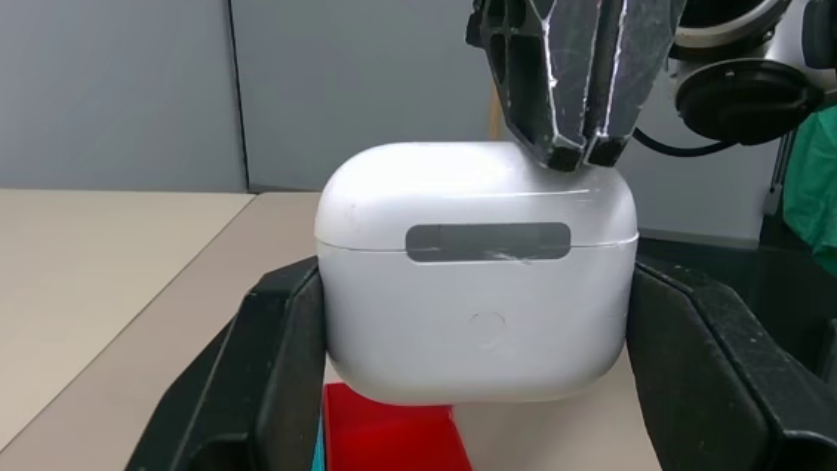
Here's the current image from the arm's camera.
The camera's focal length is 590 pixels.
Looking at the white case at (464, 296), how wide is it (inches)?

It measures about 1.9 inches.

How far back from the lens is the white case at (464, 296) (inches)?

Its depth is about 3.6 inches.

